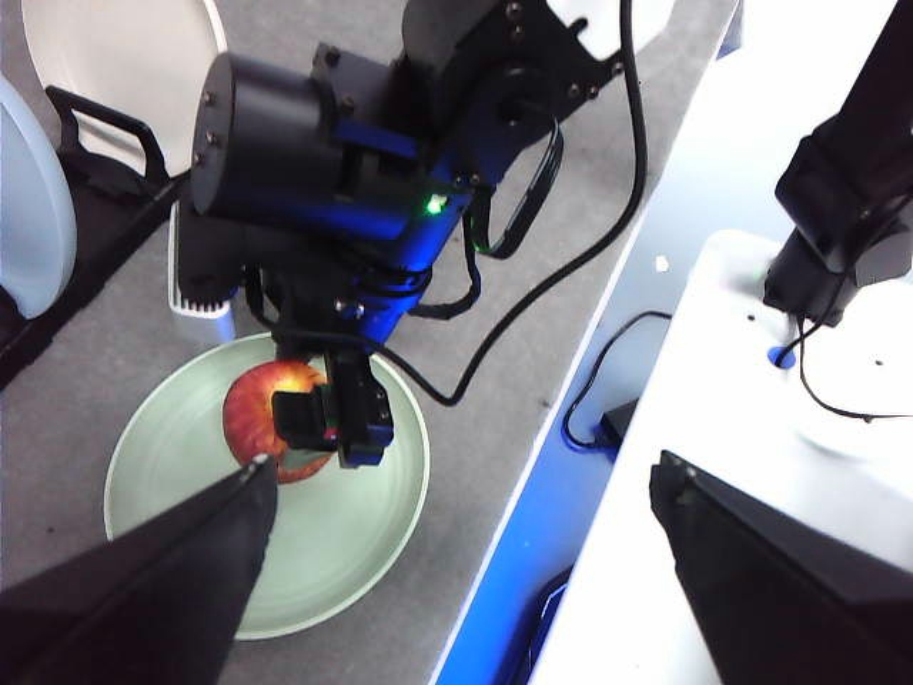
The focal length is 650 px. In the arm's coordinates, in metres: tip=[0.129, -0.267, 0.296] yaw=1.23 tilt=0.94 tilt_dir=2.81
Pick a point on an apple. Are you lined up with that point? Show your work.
Apple: pixel (248, 428)
Spot straight below the gripper: (475, 665)
Gap right in the image ≈ -0.111 m
Gap up in the image ≈ 0.092 m
Image right, in the arm's axes = (cos(yaw), sin(yaw)) = (cos(1.23), sin(1.23)) = (0.334, 0.942)
Image up, in the arm's axes = (-sin(yaw), cos(yaw)) = (-0.942, 0.334)
Move = gap right * image right + gap up * image up = -0.111 * (0.334, 0.942) + 0.092 * (-0.942, 0.334) = (-0.124, -0.074) m
New position = tip + move = (0.129, -0.267) + (-0.124, -0.074) = (0.005, -0.341) m
Distance to move = sqrt((-0.124)^2 + (-0.074)^2) = 0.144 m
Lined up (within 0.02 m)? 0.144 >= 0.02, so no
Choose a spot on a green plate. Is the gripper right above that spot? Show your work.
Green plate: pixel (344, 527)
Spot straight below the gripper: (475, 665)
Gap right in the image ≈ -0.082 m
Gap up in the image ≈ 0.078 m
Image right, in the arm's axes = (cos(yaw), sin(yaw)) = (cos(1.23), sin(1.23)) = (0.334, 0.942)
Image up, in the arm's axes = (-sin(yaw), cos(yaw)) = (-0.942, 0.334)
Move = gap right * image right + gap up * image up = -0.082 * (0.334, 0.942) + 0.078 * (-0.942, 0.334) = (-0.101, -0.051) m
New position = tip + move = (0.129, -0.267) + (-0.101, -0.051) = (0.028, -0.318) m
Distance to move = sqrt((-0.101)^2 + (-0.051)^2) = 0.113 m
Lined up (within 0.02 m)? 0.113 >= 0.02, so no
